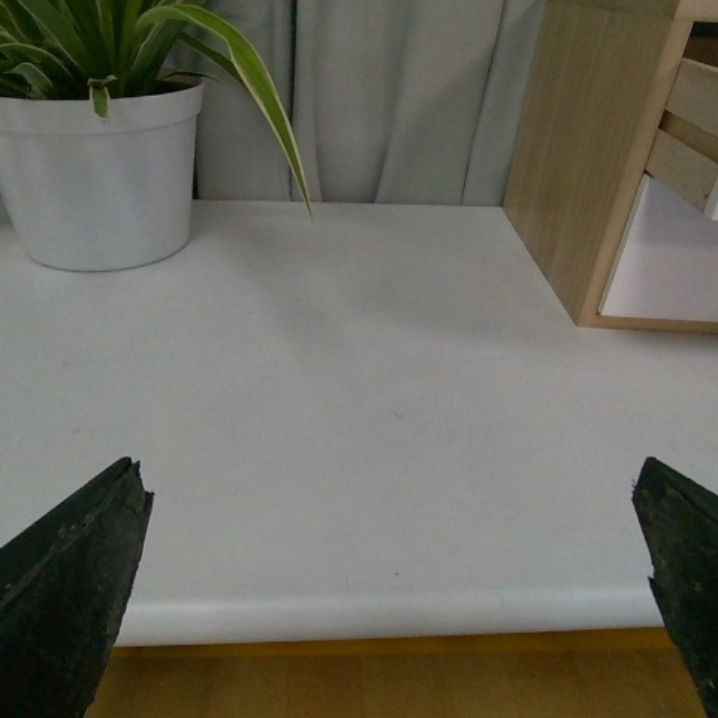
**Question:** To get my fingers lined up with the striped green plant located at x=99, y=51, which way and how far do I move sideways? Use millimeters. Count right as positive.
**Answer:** -162

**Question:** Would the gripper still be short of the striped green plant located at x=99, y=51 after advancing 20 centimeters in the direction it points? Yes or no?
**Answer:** Yes

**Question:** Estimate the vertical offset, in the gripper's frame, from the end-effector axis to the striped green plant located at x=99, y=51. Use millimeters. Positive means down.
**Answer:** -52

